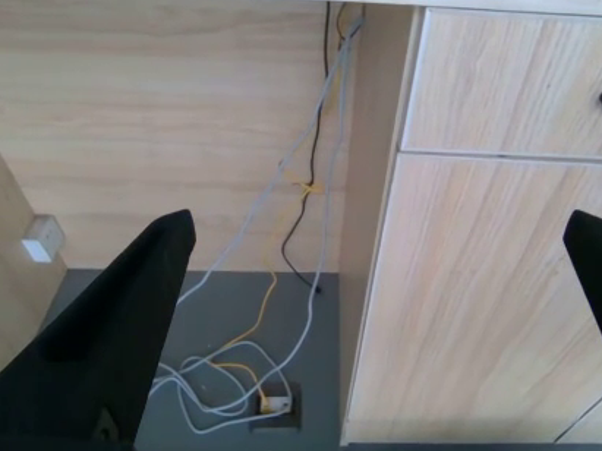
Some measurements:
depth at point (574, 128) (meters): 0.403
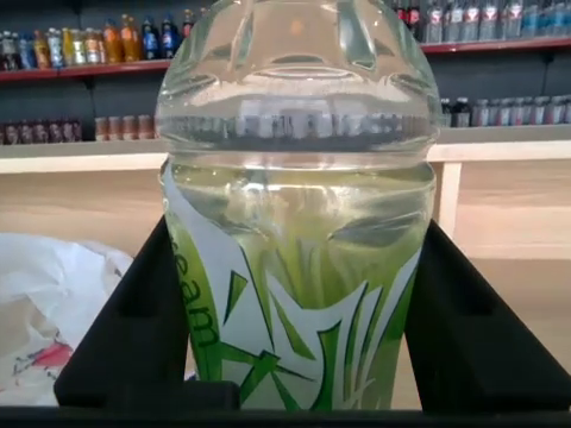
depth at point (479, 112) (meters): 1.760
